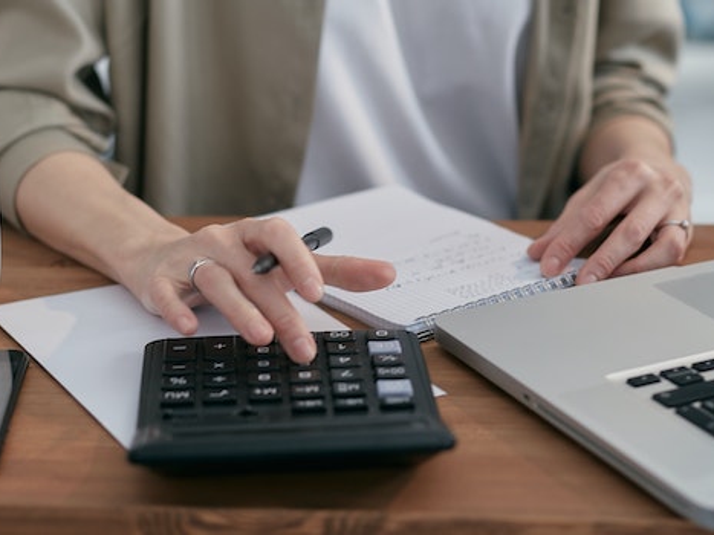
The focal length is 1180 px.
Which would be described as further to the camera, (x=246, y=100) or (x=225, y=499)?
(x=246, y=100)

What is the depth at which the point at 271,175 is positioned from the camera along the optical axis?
1.24 m

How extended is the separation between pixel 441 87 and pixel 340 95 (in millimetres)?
118

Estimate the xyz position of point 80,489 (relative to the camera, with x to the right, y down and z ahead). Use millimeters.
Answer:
(-134, 108, 569)

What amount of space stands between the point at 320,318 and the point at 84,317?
0.16 m

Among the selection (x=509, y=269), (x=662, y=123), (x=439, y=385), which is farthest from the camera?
(x=662, y=123)

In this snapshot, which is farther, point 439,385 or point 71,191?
point 71,191

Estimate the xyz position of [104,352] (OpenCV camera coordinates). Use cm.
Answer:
(-15, 5, 72)

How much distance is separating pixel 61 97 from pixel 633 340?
58 cm

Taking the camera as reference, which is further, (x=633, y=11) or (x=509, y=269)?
(x=633, y=11)

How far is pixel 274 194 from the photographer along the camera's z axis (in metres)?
1.24

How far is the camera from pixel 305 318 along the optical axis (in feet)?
2.53

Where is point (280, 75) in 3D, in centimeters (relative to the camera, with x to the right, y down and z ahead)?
(-8, -19, 118)

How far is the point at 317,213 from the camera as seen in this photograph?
976 mm

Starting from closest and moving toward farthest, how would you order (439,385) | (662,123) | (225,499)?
1. (225,499)
2. (439,385)
3. (662,123)

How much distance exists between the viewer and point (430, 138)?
1.28 meters

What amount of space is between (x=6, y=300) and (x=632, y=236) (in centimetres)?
44

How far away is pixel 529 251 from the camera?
34.5 inches

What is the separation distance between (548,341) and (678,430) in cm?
12

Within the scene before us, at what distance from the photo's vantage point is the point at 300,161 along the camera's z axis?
122 centimetres

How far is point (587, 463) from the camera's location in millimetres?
600

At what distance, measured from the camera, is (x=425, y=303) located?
0.79m

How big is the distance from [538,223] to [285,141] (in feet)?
1.11
